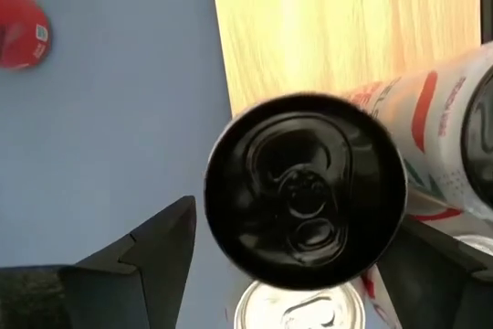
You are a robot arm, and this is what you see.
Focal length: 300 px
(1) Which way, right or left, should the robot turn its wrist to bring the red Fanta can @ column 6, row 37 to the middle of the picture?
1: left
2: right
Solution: 1
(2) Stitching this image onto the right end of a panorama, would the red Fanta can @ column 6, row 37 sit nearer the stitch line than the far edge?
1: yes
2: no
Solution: 1
